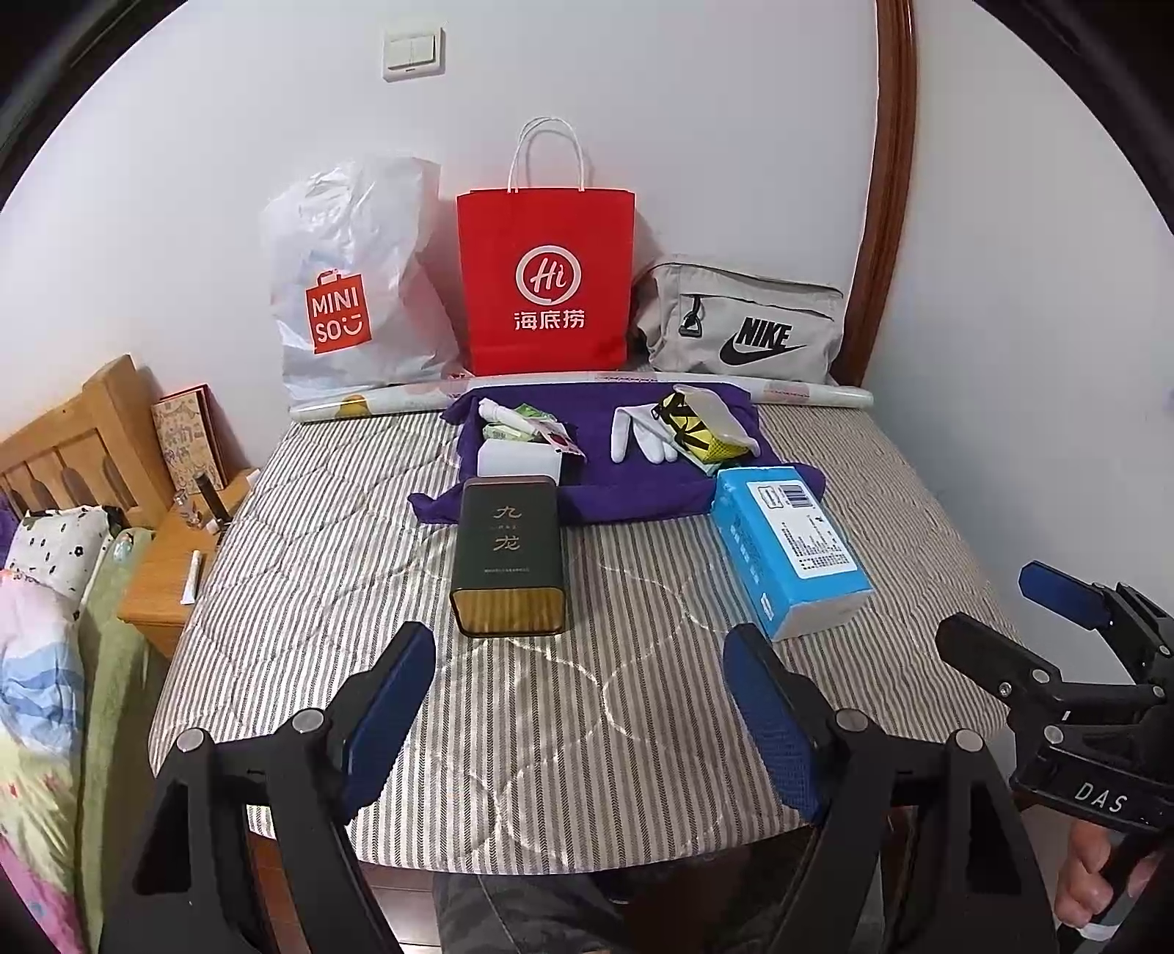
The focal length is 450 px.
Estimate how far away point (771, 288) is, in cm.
57.4
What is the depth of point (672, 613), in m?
0.356
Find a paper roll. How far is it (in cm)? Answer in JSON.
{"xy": [366, 404], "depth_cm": 53.4}
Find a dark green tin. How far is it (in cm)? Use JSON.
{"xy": [509, 553], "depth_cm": 31.6}
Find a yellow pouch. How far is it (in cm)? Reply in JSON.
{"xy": [697, 430], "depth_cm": 45.9}
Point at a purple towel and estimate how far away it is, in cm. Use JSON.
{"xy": [630, 492], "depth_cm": 41.1}
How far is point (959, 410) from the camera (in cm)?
53.4
